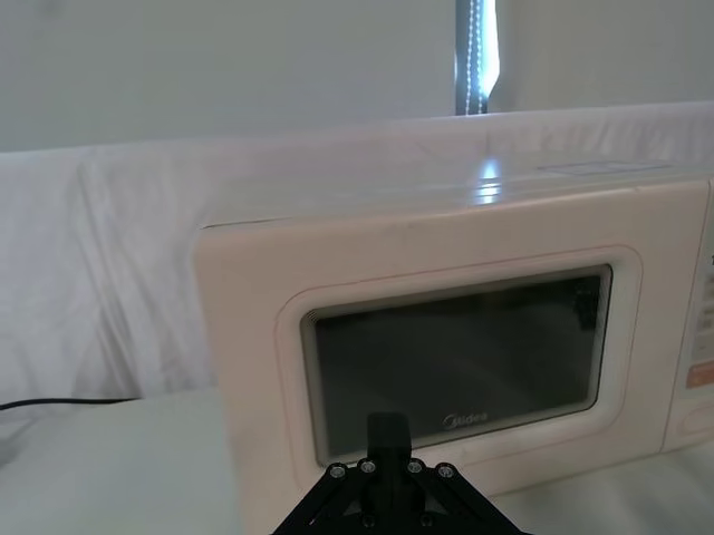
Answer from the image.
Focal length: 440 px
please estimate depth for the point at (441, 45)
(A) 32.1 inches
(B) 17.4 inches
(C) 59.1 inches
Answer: (A)
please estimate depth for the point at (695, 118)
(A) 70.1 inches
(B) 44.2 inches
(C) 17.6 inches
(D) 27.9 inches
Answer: (D)
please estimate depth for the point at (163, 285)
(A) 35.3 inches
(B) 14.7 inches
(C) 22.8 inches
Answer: (C)
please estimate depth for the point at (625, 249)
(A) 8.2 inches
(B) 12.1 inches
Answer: (B)
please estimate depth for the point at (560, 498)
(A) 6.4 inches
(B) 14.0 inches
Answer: (B)
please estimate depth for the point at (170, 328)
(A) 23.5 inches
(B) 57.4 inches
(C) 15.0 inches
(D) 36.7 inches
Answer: (A)
